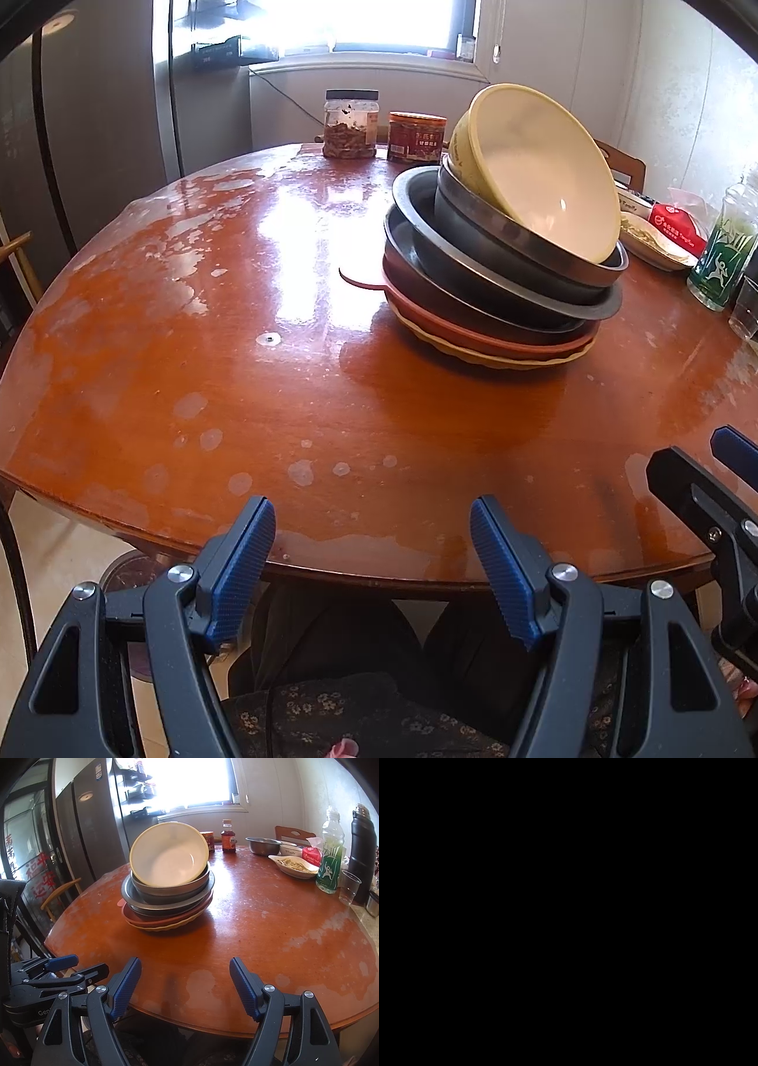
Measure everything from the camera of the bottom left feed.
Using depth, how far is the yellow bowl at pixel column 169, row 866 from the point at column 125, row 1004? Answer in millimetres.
~197 mm.

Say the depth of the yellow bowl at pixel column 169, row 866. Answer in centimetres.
~21.7 cm.

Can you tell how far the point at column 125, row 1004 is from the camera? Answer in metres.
~0.077 m.

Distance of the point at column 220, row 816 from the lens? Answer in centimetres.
~113.1 cm.

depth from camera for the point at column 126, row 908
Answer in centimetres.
~22.5 cm.

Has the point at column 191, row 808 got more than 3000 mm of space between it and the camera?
No.

